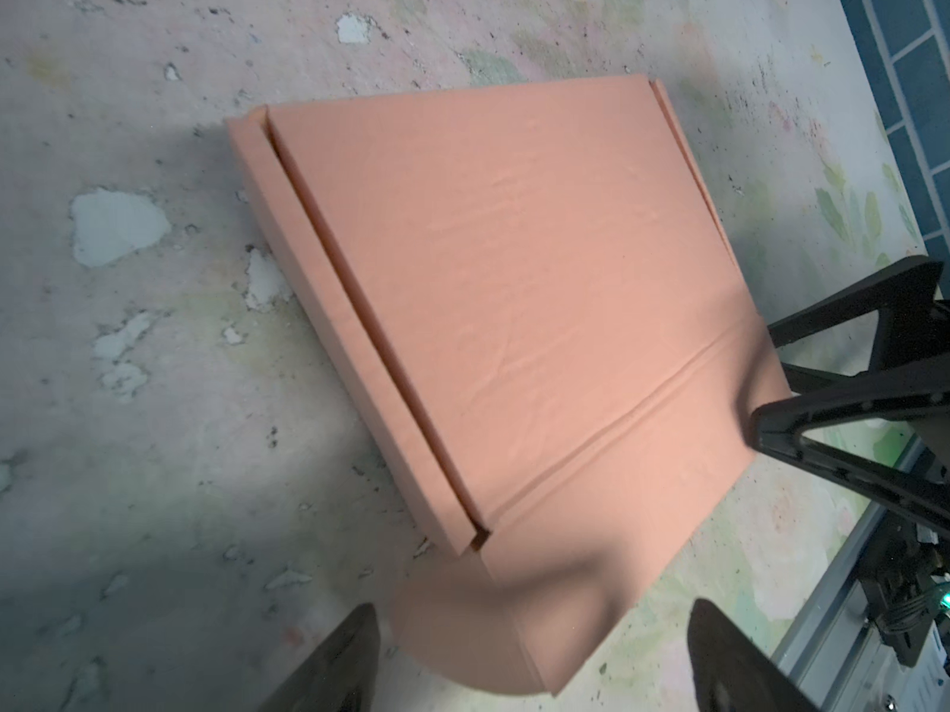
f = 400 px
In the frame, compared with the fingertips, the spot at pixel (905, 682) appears lower.
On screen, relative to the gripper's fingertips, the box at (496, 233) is higher.
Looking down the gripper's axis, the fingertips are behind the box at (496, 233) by 2 inches.
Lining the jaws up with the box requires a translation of 0 inches to the left and 3 inches up.
